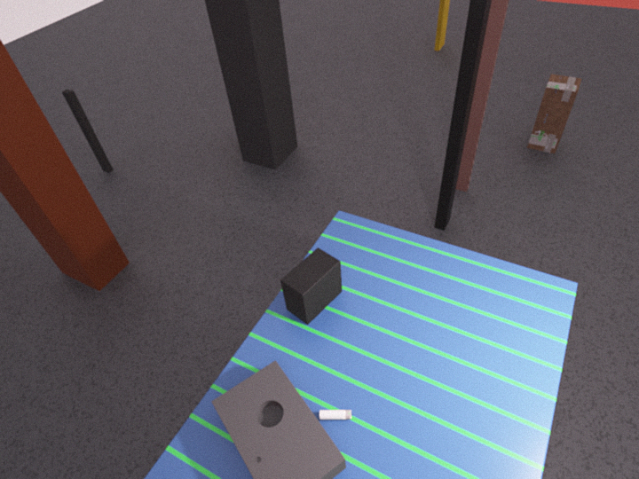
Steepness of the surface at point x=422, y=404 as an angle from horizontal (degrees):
0°
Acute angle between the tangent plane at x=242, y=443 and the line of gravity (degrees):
90°
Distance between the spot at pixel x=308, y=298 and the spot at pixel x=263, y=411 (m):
0.203 m
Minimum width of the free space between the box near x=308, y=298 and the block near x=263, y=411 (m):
0.105 m
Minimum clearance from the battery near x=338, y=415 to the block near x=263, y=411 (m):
0.009 m
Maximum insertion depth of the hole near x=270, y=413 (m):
0.020 m
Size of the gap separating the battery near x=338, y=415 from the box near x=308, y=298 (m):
0.170 m
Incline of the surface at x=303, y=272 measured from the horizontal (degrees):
0°
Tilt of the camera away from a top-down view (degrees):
44°
